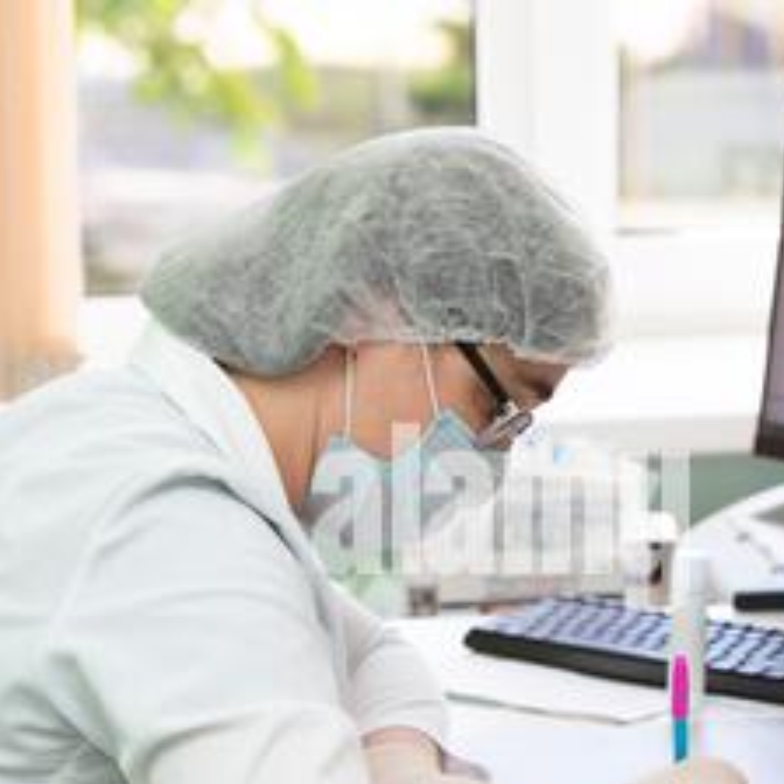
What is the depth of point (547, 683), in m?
2.710
